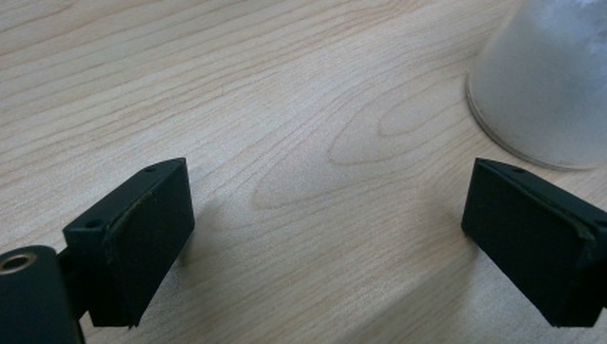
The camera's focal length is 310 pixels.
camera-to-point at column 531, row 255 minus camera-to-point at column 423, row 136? Roughly -0.063 m.
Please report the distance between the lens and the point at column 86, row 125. Roughly 0.136 m.
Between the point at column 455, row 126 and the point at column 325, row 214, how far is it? Roughly 0.073 m.
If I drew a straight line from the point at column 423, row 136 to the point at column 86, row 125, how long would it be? Roughly 0.148 m.
